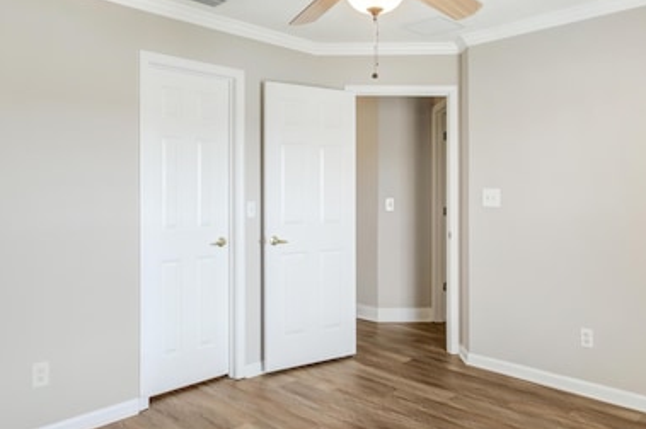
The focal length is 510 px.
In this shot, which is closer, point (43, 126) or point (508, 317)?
point (43, 126)

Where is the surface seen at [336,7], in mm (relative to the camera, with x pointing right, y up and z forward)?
(88, 1299, 3127)

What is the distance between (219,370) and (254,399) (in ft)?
1.53

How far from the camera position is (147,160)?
10.3ft

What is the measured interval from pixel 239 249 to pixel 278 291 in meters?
0.44

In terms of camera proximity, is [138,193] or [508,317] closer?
[138,193]

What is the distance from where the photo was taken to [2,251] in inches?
102

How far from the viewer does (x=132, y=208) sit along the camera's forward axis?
305cm

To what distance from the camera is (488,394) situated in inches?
130

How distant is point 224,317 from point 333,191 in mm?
1232

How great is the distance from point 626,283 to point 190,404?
2.78m

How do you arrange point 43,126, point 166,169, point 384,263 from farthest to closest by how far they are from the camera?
1. point 384,263
2. point 166,169
3. point 43,126

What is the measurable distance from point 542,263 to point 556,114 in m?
1.01

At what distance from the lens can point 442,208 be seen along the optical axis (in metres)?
5.02

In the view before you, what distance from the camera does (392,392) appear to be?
3.35 metres

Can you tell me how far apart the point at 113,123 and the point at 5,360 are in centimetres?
135

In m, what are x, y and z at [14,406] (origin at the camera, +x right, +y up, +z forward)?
(-1.55, -0.96, 2.66)

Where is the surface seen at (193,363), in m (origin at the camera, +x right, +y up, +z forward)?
(-0.86, -0.99, 3.47)

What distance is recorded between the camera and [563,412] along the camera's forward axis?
3.02 meters

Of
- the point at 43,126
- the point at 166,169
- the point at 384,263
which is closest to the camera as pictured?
the point at 43,126

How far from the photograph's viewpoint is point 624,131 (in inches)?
120

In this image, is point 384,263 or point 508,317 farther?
point 384,263

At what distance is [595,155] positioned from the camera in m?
3.17
